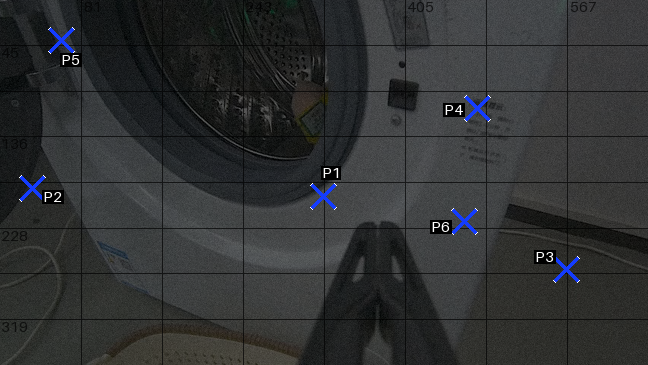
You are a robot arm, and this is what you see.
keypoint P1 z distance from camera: 38.9 centimeters
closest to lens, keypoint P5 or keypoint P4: keypoint P4
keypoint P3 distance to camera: 73.5 centimeters
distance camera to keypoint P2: 105.0 centimeters
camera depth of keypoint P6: 29.7 centimeters
